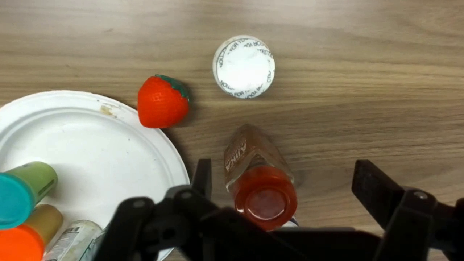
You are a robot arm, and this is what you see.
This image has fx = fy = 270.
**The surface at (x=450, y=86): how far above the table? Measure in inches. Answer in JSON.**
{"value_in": 0.0}

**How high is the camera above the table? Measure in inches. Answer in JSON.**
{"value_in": 10.4}

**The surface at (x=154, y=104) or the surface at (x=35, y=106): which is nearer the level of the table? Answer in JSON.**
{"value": "surface at (x=35, y=106)"}

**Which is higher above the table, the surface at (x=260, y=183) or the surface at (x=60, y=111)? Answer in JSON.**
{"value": "surface at (x=260, y=183)"}

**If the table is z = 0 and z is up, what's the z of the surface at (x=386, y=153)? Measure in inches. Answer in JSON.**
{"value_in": 0.0}

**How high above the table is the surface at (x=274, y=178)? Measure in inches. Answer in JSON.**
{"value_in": 4.2}

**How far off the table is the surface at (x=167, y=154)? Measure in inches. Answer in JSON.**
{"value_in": 0.7}

